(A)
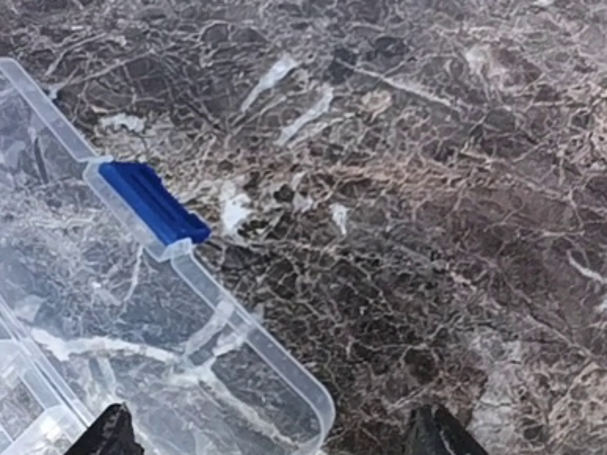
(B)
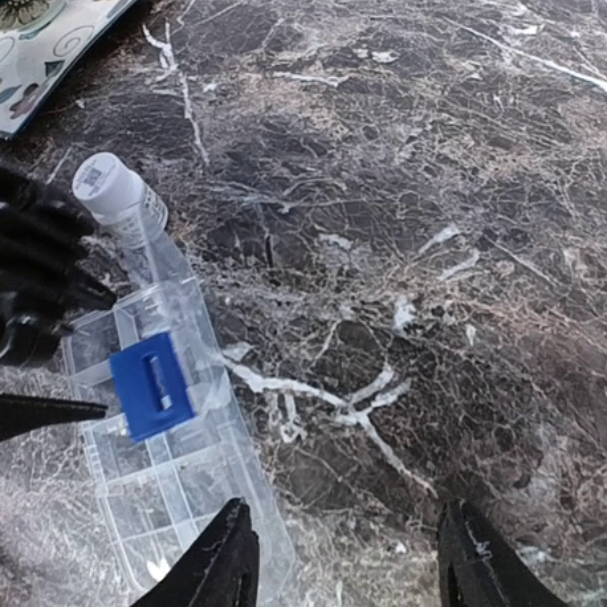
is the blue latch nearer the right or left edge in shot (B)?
left
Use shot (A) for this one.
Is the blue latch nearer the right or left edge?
left
